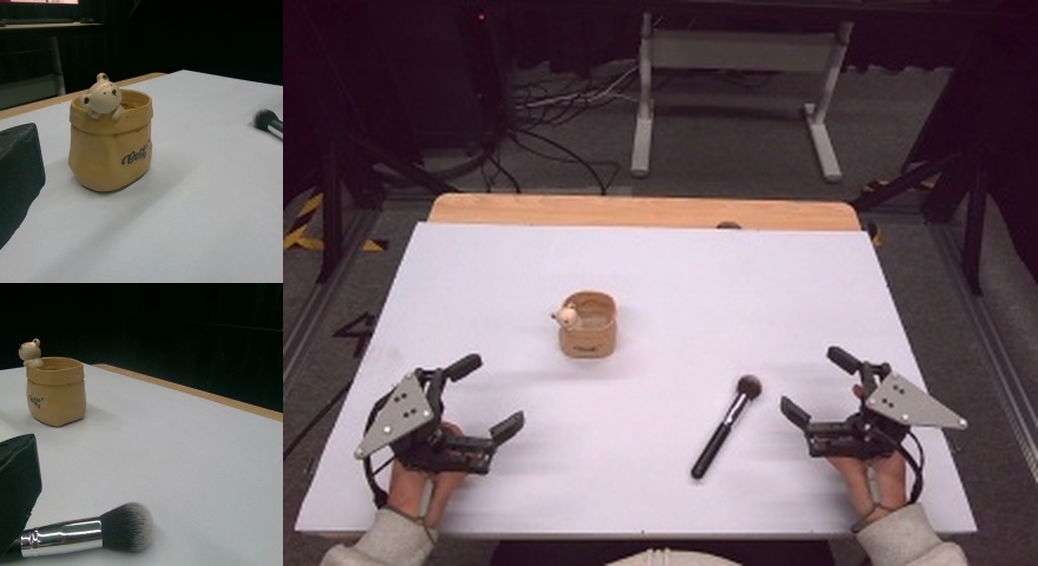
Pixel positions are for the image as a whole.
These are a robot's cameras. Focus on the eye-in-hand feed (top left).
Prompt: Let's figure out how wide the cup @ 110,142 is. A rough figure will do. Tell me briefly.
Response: Around 7 cm, I'd say.

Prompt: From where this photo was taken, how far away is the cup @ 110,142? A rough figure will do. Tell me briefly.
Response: Roughly 22 cm from the viewpoint.

